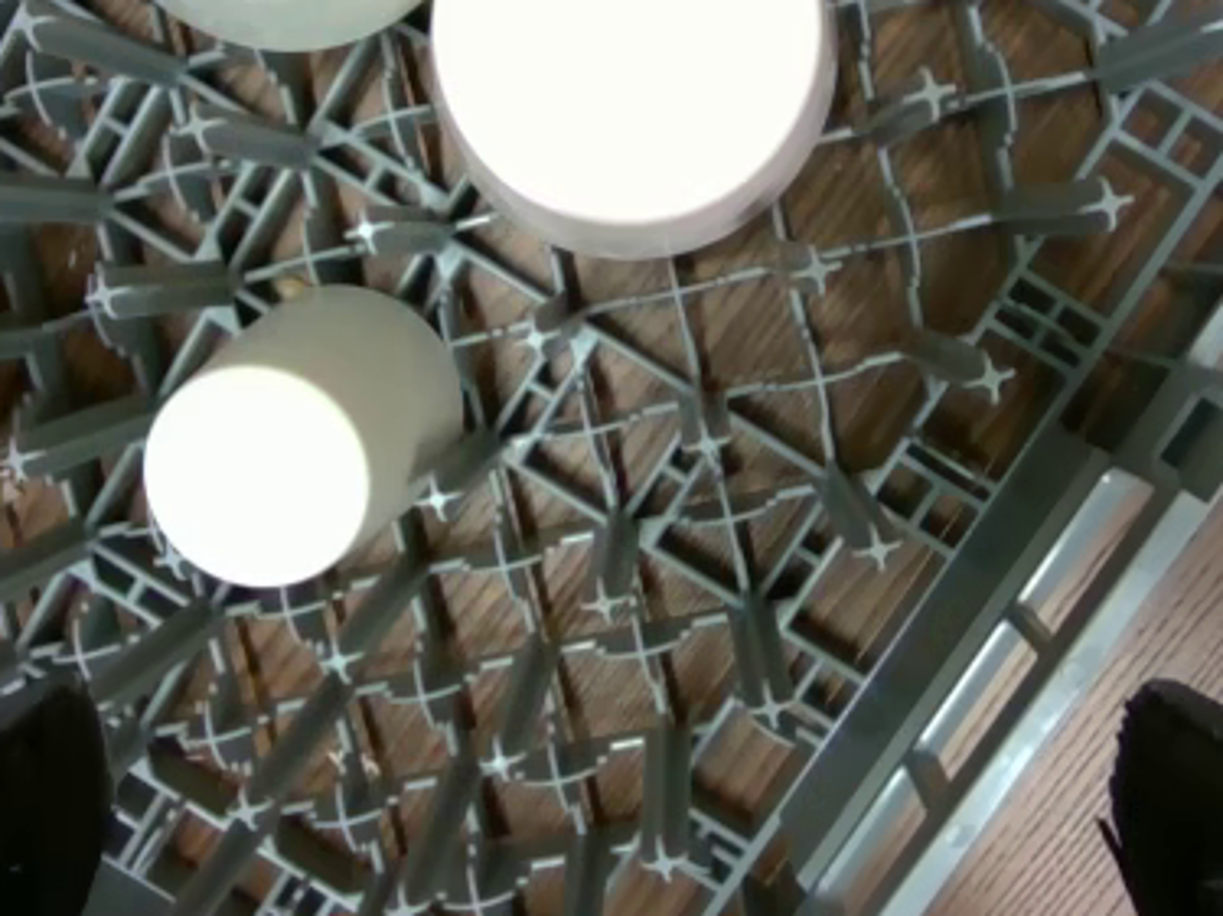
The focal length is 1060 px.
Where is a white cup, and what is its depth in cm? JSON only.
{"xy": [301, 431], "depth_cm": 25.7}
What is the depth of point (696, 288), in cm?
35.3
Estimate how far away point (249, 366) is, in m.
0.257
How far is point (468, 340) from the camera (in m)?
0.354
